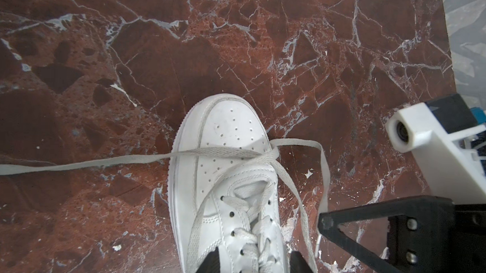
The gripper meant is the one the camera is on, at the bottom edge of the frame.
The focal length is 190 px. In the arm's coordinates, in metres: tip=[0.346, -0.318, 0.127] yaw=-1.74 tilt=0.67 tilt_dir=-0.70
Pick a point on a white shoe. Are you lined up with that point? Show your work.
White shoe: pixel (222, 183)
Going straight down, the gripper lands at: (227, 234)
Offset right in the image ≈ -0.003 m
Offset up in the image ≈ 0.036 m
Image right, in the arm's axes = (cos(yaw), sin(yaw)) = (cos(-1.74), sin(-1.74)) = (-0.168, -0.986)
Image up, in the arm's axes = (-sin(yaw), cos(yaw)) = (0.986, -0.168)
Move = offset right · image right + offset up · image up = -0.003 · (-0.168, -0.986) + 0.036 · (0.986, -0.168) = (0.036, -0.003) m
New position = tip + move = (0.346, -0.318) + (0.036, -0.003) = (0.382, -0.321) m
Length of the move = √(0.036² + (-0.003)²) = 0.036 m
Lined up (within 0.02 m)? 0.036 ≥ 0.02, so no
